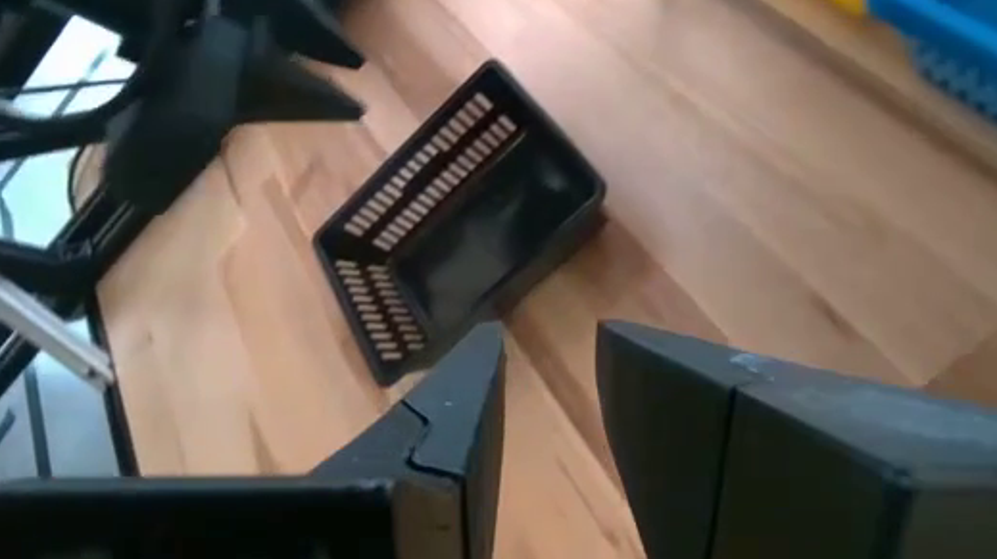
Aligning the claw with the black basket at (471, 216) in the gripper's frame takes 2.3 cm to the left and 6.4 cm down.
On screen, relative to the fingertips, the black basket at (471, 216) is higher.
